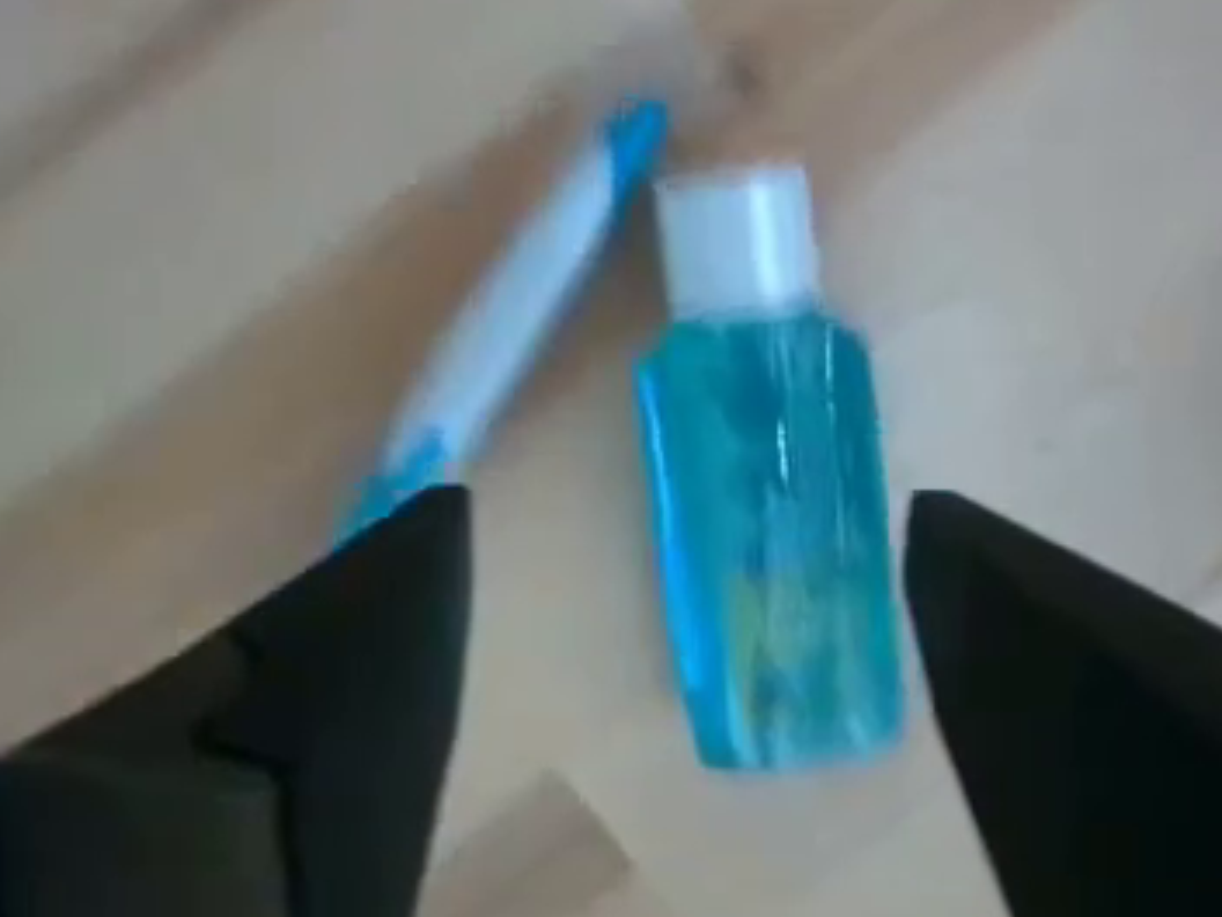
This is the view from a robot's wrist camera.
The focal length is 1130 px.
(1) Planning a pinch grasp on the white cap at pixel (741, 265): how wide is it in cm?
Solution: roughly 2.2 centimetres
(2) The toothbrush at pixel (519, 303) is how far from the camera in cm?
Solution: About 17.2 centimetres from the camera.
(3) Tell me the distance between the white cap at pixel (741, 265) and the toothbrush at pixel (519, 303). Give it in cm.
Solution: Roughly 3.4 centimetres.
